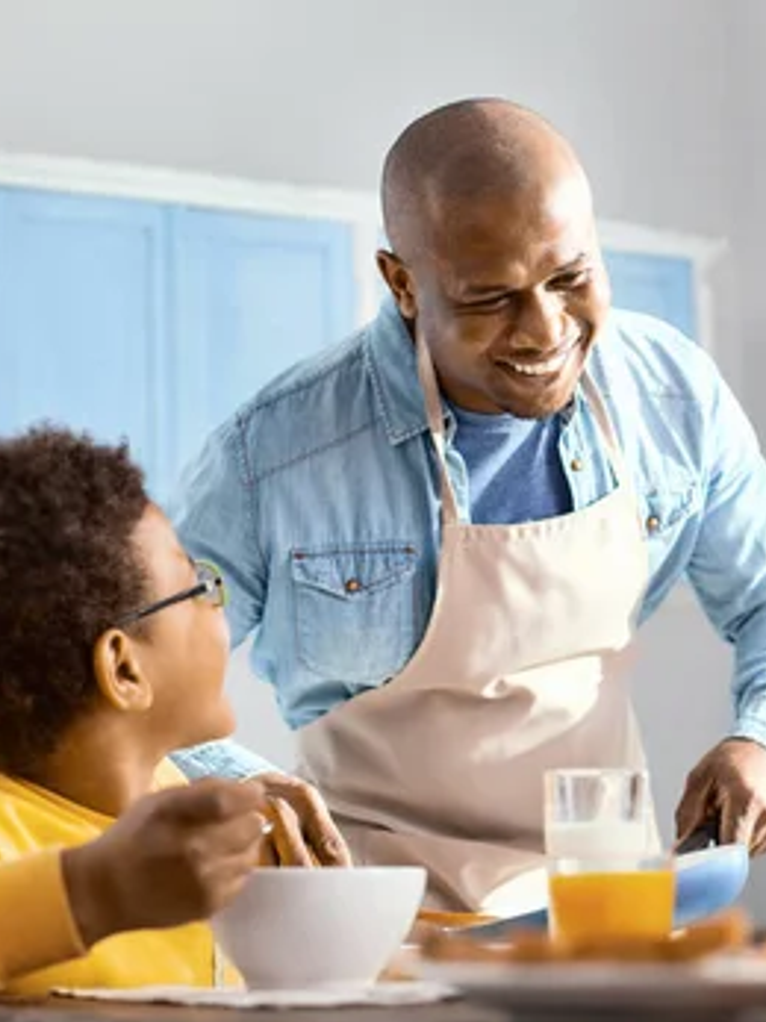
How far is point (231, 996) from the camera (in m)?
1.337
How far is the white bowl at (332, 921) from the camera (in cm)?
141.6
